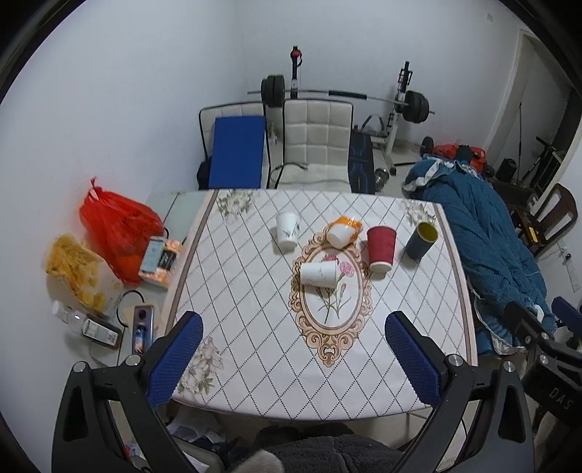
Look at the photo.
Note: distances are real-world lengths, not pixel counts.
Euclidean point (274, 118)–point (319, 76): 0.6 metres
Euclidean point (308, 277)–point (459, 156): 2.3 metres
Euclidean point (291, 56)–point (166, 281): 1.9 metres
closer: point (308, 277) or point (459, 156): point (308, 277)
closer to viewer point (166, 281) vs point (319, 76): point (166, 281)
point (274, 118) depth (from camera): 1.9 metres
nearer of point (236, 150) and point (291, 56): point (236, 150)
